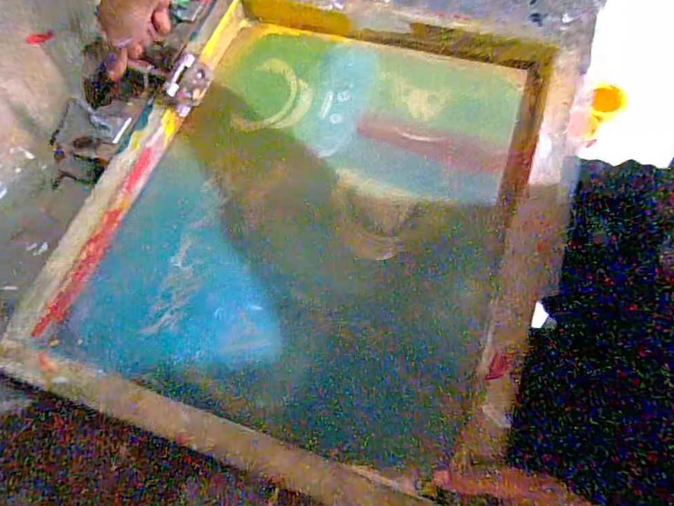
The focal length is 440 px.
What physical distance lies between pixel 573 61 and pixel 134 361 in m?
0.573

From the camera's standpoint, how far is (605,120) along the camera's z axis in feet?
3.655

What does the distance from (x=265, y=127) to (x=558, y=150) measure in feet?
1.057

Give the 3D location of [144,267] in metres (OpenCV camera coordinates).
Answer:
(-0.208, 0.015, 0.460)

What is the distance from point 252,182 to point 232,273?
0.112 meters

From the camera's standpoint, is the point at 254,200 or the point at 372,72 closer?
the point at 254,200

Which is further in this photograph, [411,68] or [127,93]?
[411,68]

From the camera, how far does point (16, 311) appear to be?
411 millimetres

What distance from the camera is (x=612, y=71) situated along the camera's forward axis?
1.071m

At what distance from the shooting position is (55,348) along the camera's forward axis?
0.402 metres

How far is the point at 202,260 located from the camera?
47.0 cm

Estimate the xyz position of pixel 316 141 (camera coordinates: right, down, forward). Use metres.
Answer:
(-0.026, -0.132, 0.526)

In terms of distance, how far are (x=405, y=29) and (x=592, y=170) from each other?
282 mm

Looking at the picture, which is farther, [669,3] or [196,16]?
[669,3]

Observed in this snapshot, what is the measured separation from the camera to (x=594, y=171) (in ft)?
1.477

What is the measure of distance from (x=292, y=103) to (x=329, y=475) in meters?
0.418

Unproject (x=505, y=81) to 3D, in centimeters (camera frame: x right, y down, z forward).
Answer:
(19.8, -20.3, 53.9)

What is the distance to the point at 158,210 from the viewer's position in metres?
0.478

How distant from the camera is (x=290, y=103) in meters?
0.549

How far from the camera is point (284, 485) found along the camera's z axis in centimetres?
38.2

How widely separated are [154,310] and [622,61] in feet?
3.775

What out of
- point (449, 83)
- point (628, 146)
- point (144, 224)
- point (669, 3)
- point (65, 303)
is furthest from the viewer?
point (628, 146)

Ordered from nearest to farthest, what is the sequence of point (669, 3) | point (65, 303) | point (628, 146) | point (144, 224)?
point (65, 303)
point (144, 224)
point (669, 3)
point (628, 146)
